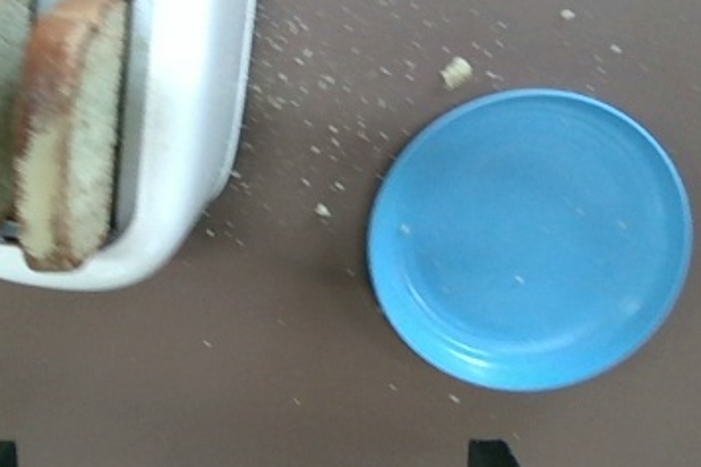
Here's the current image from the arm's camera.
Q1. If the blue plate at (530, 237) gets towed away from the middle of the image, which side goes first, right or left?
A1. right

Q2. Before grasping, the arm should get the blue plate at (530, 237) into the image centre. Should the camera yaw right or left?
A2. right

